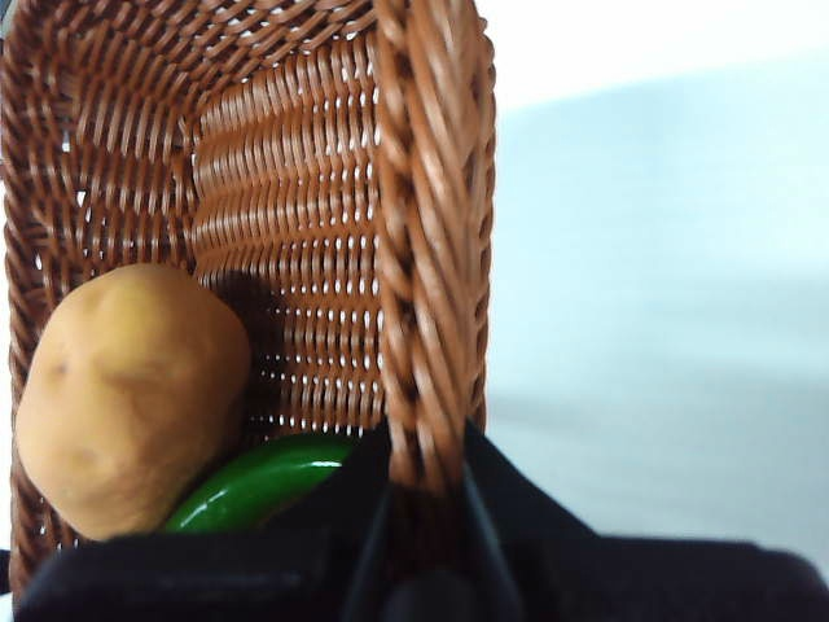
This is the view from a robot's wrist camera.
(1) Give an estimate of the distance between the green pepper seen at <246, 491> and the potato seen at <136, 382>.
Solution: approximately 4.3 centimetres
